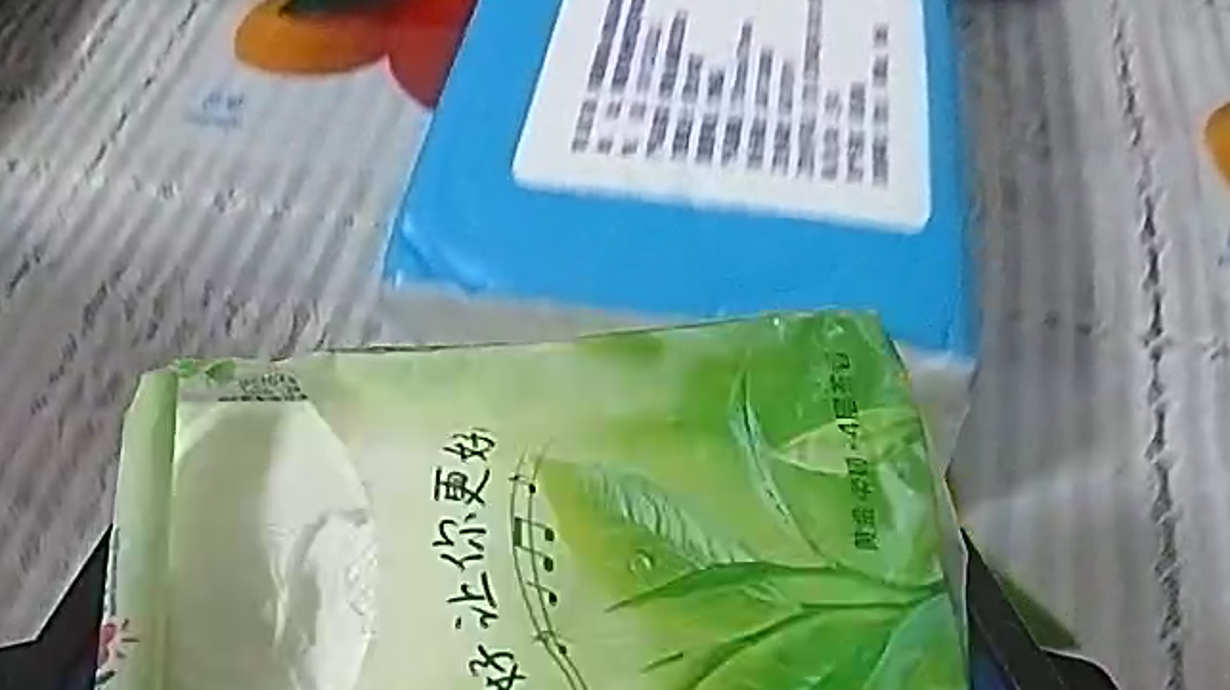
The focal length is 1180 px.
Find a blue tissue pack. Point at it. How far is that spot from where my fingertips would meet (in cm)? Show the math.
Where the fingertips would meet: at (550, 556), depth: about 12.9 cm
Blue tissue pack: at (727, 44), depth: about 19.5 cm
Ahead = object depth - fingertip depth = 19.5 - 12.9 = 6.6 cm
Right of the fingertips: about 3.0 cm
Down from the fingertips: about -6.8 cm
Distance = sqrt(ahead^2 + right^2 + down^2) = sqrt(6.6^2 + 3.0^2 + (-6.8)^2) = 9.9 cm
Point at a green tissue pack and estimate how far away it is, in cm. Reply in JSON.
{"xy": [536, 637], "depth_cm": 9.3}
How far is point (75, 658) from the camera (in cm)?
9.0
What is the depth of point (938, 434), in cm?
17.0
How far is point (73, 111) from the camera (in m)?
0.29
